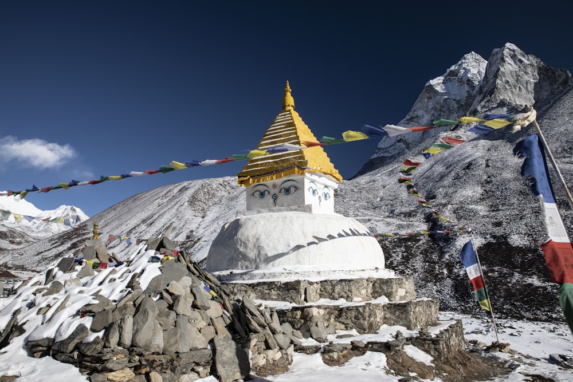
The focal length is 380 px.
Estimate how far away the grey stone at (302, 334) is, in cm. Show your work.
Opposite edges: (292, 333), (309, 336)
Real size ≈ 31.1 cm
Size in pixels = √((309 − 292)² + (336 − 333)²) = 17 px
Depth = focal length × real size / size in pixels = 380 × 31.1 / 17 = 695.2 cm
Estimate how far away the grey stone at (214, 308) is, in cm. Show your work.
Opposite edges: (213, 300), (213, 318)
Real size ≈ 28.6 cm
Size in pixels = 318 − 300 = 18 px
Depth = focal length × real size / size in pixels = 380 × 28.6 / 18 = 603.8 cm
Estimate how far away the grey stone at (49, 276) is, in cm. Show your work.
Opposite edges: (49, 268), (47, 284)
Real size ≈ 27.9 cm
Size in pixels = √((49 − 47)² + (284 − 268)²) = 16 px
Depth = focal length × real size / size in pixels = 380 × 27.9 / 16 = 662.6 cm
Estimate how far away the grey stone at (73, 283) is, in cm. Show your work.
Opposite edges: (63, 284), (82, 282)
Real size ≈ 30.5 cm
Size in pixels = √((82 − 63)² + (284 − 282)²) = 19 px
Depth = focal length × real size / size in pixels = 380 × 30.5 / 19 = 610.0 cm
